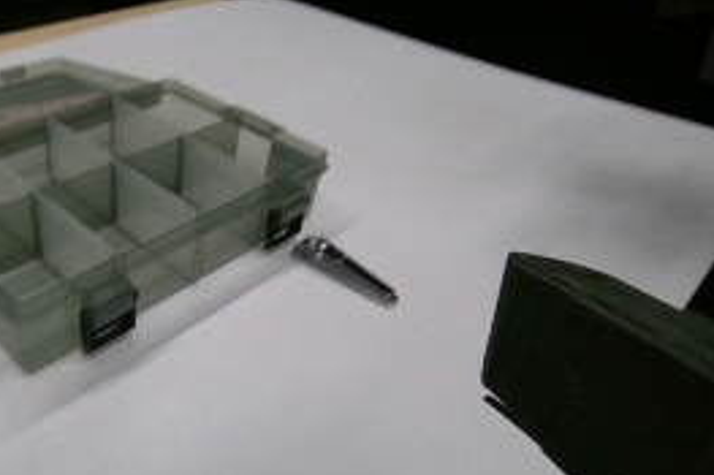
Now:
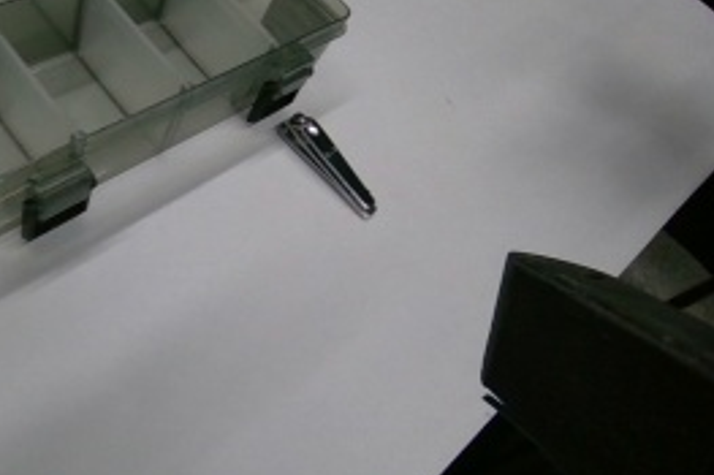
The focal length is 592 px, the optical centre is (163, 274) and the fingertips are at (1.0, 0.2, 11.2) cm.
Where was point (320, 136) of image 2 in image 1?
[330, 248]
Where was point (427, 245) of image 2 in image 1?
[457, 321]
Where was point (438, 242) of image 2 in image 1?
[467, 317]
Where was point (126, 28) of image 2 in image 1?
[148, 188]
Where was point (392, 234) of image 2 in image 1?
[419, 317]
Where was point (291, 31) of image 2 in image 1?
[281, 171]
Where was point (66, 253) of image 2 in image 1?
[123, 363]
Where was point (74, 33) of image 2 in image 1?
[112, 211]
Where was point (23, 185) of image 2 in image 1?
[77, 295]
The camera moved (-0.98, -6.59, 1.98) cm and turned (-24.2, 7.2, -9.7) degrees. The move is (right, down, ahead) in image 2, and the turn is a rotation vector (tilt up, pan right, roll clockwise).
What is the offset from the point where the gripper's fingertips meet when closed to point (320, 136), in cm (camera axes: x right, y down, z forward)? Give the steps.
In image 1: (330, 248)
Lens distortion: small
With the camera's turn undone = (330, 248) rotated by (24.2, -7.2, 9.7) degrees = (289, 8)
Shift in y = 8 - 136 = -128 px
Pixels from centre = 8 - 274 = -266 px
Depth = (focal length * move down - pixels from centre * move ahead) / shift = (592 * (-6.59) - (-266) * 1.98) / (-128) = (-3901.28 - (-526.68)) / (-128) = -3374.6 / (-128) = 26.4 cm
Right of the camera = (x - centre x) * depth / focal length = (320 - 163) * 26.4 / 592 = 7.0 cm
Down from the camera = (y - centre y) * depth / focal length = (136 - 274) * 26.4 / 592 = -6.2 cm
From the fingertips = (right, down, depth) - fingertips = (7.0, -6.2, 26.4) - (1.0, 0.2, 11.2) = (6.0, -6.4, 15.2) cm
Would closing now pinch that exact spot? no
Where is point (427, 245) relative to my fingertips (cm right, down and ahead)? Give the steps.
In image 1: (457, 321)
Lens distortion: small
With the camera's turn undone = (457, 321) rotated by (24.2, -7.2, 9.7) degrees = (388, 112)
Shift in y = 112 - 245 = -133 px
Pixels from centre = 112 - 274 = -162 px
Depth = (focal length * move down - pixels from centre * move ahead) / shift = (592 * (-6.59) - (-162) * 1.98) / (-133) = (-3901.28 - (-320.76)) / (-133) = -3580.52 / (-133) = 26.9 cm
Right of the camera = (x - centre x) * depth / focal length = (427 - 163) * 26.9 / 592 = 12.0 cm
Down from the camera = (y - centre y) * depth / focal length = (245 - 274) * 26.9 / 592 = -1.3 cm
From the fingertips = (right, down, depth) - fingertips = (12.0, -1.3, 26.9) - (1.0, 0.2, 11.2) = (11.0, -1.5, 15.7) cm
Would closing now pinch that exact spot? no
